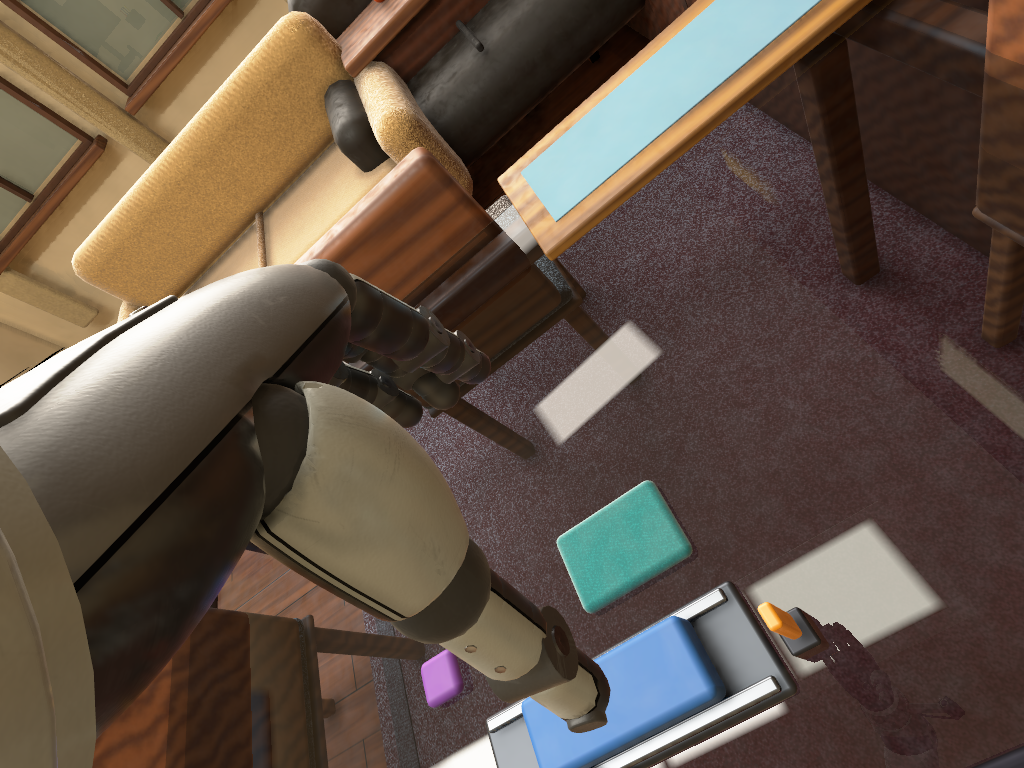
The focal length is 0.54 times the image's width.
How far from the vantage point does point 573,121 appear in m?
0.920

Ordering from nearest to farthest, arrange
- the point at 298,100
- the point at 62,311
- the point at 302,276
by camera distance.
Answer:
the point at 302,276 < the point at 298,100 < the point at 62,311

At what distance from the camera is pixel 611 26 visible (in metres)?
1.908

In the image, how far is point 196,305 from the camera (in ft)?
0.261

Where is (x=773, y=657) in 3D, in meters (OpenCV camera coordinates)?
(0.219, 0.229, 0.472)

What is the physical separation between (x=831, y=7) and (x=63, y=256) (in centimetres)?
412.6

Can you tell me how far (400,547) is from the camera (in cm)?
8.0

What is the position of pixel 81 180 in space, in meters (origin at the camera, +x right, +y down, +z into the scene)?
(-2.408, -1.138, 3.153)

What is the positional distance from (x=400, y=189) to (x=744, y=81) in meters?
0.511

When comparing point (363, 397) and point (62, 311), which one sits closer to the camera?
point (363, 397)

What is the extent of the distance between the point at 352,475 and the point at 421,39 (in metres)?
2.356

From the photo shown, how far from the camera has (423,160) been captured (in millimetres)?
871

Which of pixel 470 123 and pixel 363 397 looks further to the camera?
pixel 470 123

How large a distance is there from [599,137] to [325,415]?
2.910ft

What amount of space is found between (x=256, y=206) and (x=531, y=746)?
2346mm

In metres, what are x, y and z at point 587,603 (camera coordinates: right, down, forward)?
(0.077, 0.224, 0.575)

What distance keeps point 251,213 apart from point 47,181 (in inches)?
67.16

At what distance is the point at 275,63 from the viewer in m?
1.998

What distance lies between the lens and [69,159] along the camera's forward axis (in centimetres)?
299.0

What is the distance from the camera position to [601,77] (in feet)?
7.275

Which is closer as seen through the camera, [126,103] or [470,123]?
[470,123]

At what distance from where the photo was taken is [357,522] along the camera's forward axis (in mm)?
76

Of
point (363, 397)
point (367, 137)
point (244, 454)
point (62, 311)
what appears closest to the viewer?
point (244, 454)
